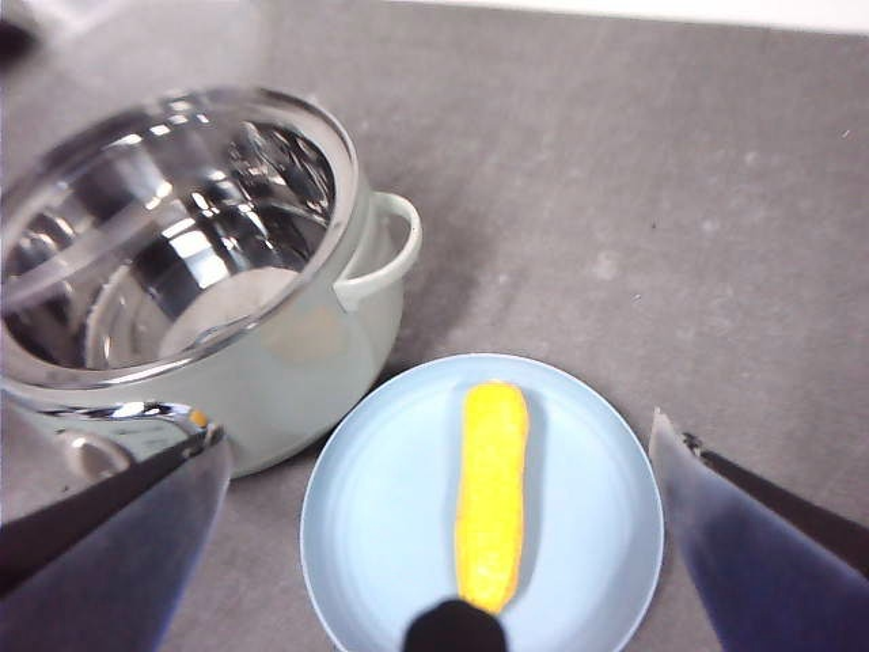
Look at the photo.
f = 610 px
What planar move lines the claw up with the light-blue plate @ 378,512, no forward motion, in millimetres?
39 millimeters to the left / 164 millimeters down

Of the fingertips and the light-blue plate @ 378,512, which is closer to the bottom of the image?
the light-blue plate @ 378,512

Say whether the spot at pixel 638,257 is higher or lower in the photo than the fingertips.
higher

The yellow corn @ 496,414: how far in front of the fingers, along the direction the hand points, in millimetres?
194 millimeters

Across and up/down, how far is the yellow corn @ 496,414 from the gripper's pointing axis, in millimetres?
30 millimeters to the right / 104 millimeters down

